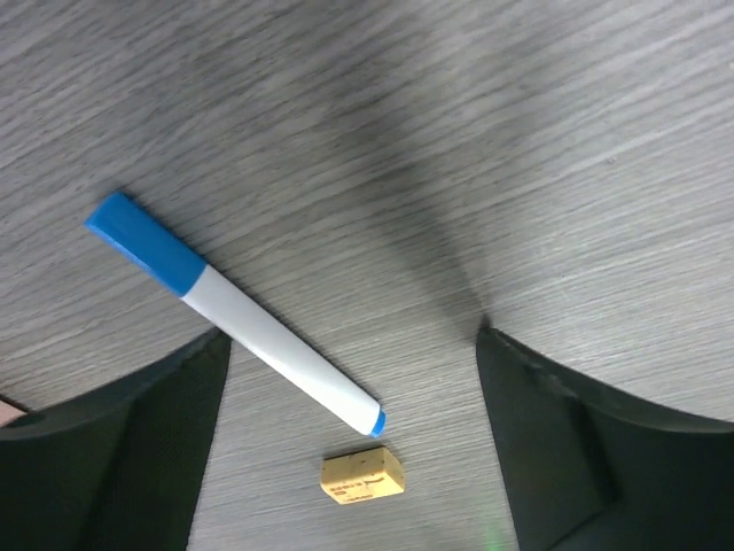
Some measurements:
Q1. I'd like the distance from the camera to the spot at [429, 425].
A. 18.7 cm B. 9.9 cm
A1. A

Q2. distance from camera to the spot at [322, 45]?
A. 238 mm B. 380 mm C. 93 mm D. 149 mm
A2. C

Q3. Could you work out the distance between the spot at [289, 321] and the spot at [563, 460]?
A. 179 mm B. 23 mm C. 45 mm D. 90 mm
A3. D

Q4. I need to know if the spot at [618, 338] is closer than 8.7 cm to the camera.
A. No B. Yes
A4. A

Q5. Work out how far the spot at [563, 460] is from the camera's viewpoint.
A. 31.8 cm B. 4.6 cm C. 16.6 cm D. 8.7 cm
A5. D

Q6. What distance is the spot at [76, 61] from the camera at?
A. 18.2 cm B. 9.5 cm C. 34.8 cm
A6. B

